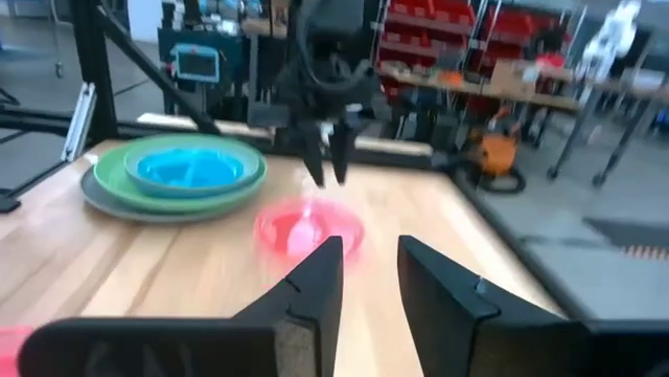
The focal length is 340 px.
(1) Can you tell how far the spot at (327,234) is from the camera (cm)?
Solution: Roughly 49.6 centimetres
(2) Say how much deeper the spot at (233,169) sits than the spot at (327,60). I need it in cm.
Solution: Roughly 17.6 centimetres
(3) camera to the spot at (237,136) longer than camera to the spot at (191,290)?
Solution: Yes
